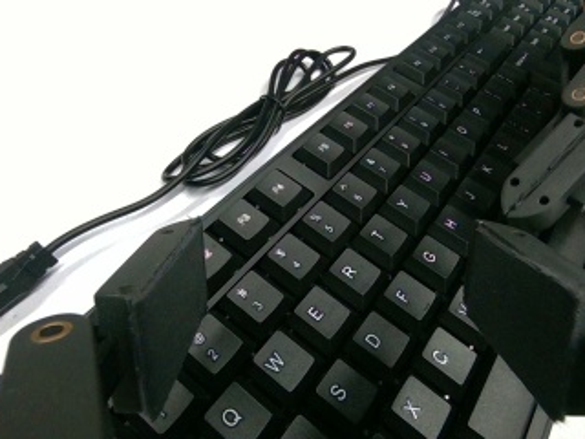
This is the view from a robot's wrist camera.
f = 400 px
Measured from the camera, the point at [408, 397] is 11.2 centimeters away.
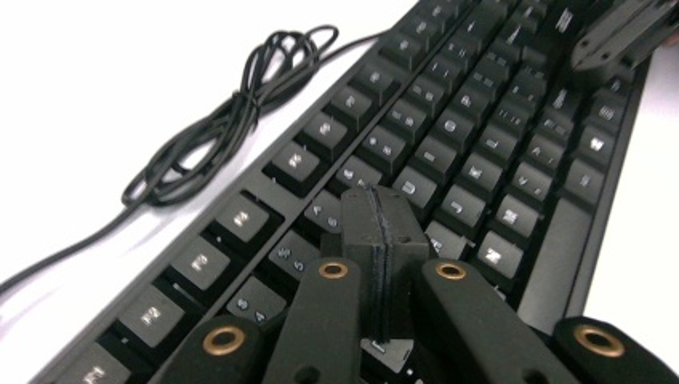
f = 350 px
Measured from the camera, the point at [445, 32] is 18.4 centimeters away.
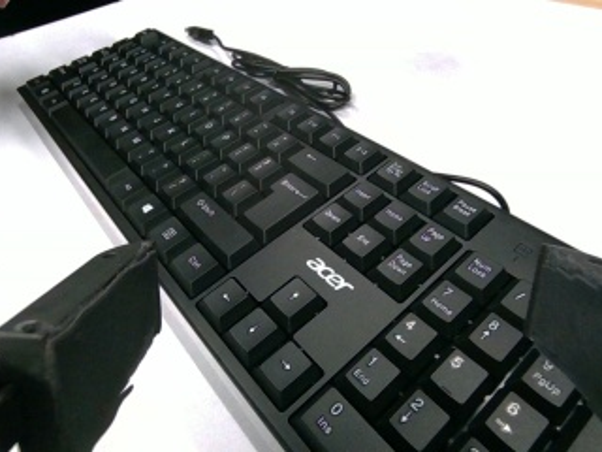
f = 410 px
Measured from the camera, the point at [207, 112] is 26.0 centimeters away.
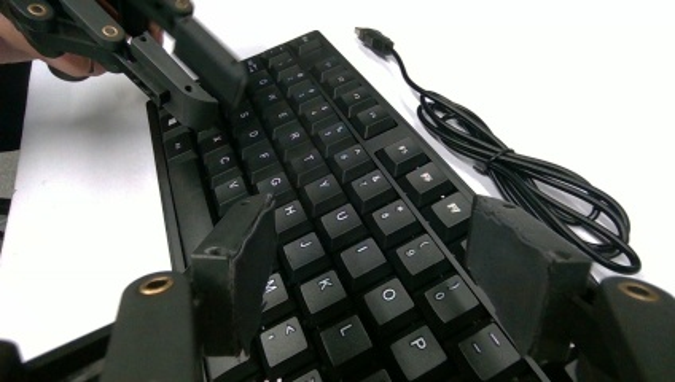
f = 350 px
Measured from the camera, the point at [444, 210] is 13.7 centimeters away.
